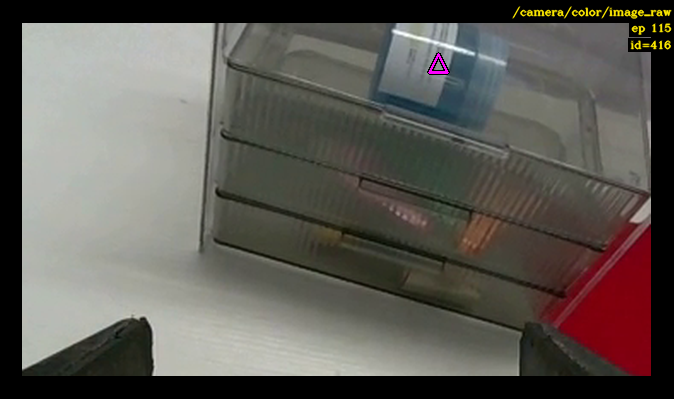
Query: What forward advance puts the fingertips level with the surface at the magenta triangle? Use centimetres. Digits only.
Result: 24.8
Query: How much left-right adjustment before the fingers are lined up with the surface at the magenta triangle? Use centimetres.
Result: right by 5.0
